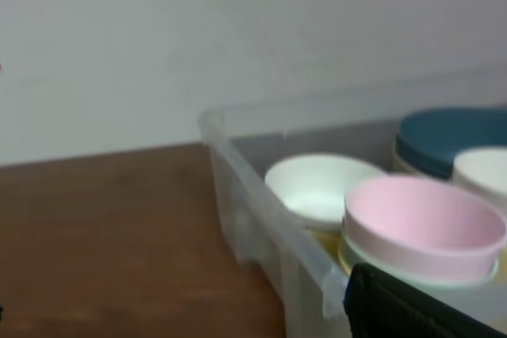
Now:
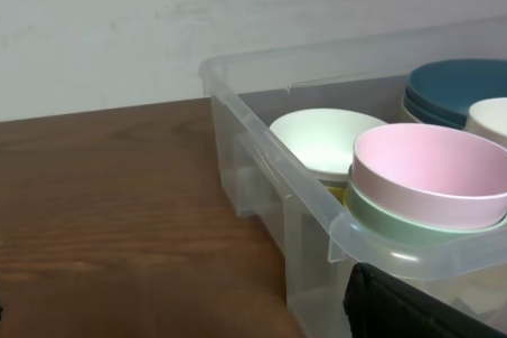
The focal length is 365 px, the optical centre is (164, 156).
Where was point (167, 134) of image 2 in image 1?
[168, 178]
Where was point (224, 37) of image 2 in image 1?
[222, 84]
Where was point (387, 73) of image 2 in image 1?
[378, 120]
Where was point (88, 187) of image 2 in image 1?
[91, 232]
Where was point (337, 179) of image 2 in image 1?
[331, 228]
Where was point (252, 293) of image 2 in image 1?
out of view
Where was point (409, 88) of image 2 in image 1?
[399, 136]
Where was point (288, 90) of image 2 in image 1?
[283, 137]
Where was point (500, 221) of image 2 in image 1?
[488, 273]
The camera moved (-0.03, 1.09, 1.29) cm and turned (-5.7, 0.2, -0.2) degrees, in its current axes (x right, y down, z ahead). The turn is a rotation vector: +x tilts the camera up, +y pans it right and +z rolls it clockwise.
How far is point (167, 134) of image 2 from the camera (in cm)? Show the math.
Match in image 1: (168, 178)
Lens distortion: small
Without the rotation = (168, 178) rotated by (5.7, -0.2, 0.2) degrees = (167, 142)
Parallax in y = 142 - 134 = 8 px, too small to triangulate
Estimated depth ≈ 52.2 cm
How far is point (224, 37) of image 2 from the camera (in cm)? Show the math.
Match in image 1: (222, 84)
Lens distortion: small
Without the rotation = (222, 84) rotated by (5.7, -0.2, 0.2) degrees = (222, 46)
Parallax in y = 46 - 37 = 9 px, too small to triangulate
Estimated depth ≈ 56.1 cm
